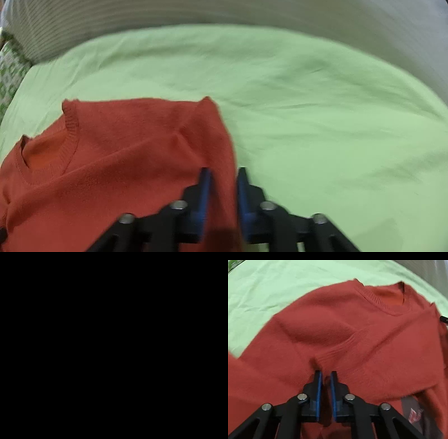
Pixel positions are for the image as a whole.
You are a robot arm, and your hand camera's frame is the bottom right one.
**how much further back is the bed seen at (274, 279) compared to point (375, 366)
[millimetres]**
roughly 82 mm

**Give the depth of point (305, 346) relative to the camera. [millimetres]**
roughly 139 mm

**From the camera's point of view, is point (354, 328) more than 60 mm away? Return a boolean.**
true

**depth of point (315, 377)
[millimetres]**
roughly 104 mm

